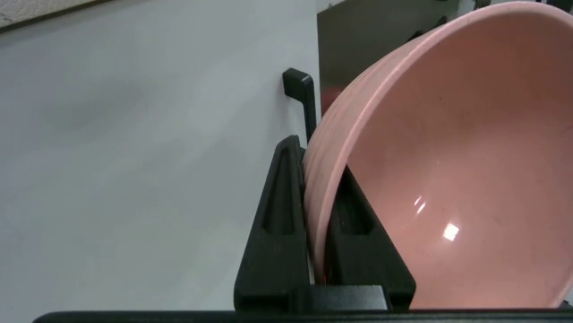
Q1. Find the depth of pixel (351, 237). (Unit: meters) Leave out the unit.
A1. 0.074

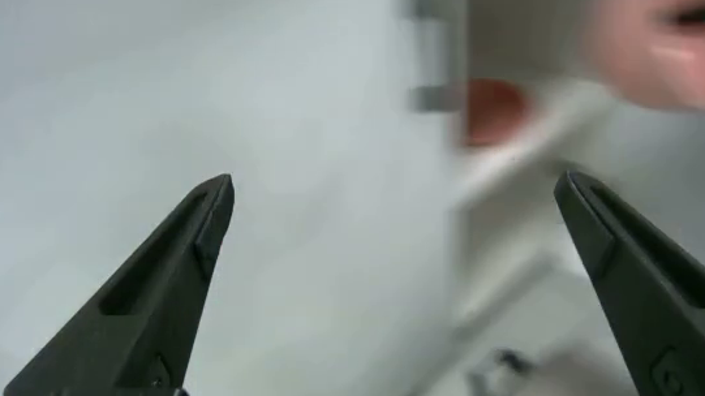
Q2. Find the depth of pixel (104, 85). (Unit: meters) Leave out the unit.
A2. 0.200

